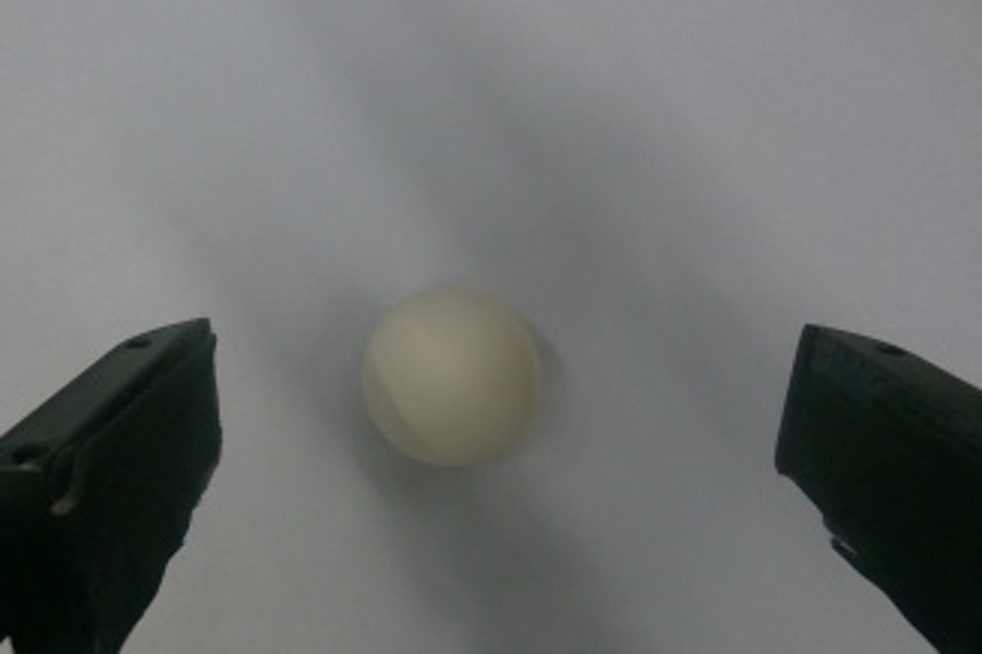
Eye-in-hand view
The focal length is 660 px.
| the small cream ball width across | 39 mm |
